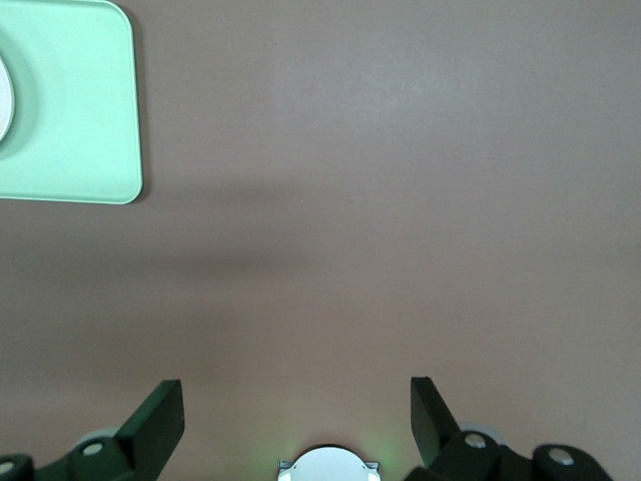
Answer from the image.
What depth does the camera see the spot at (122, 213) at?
0.578 metres

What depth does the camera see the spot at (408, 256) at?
0.601 metres

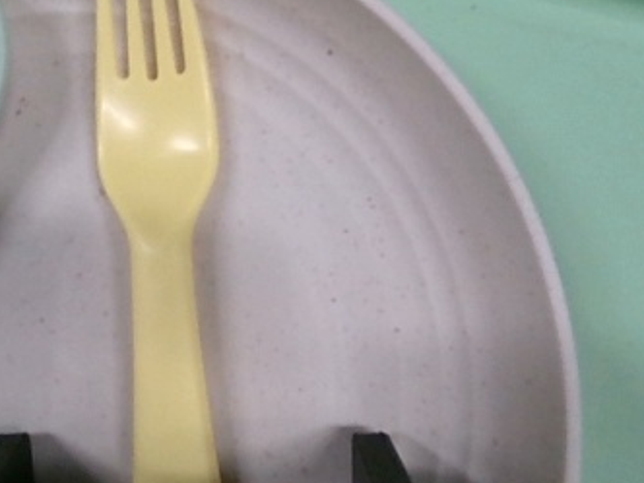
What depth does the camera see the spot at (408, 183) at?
0.154 metres

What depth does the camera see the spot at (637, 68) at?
0.172 metres

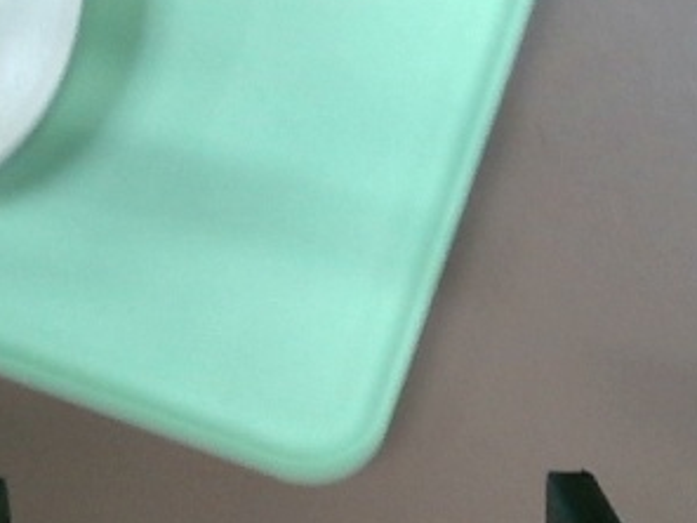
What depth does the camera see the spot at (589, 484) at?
0.147 metres

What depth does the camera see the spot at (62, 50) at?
0.331 metres

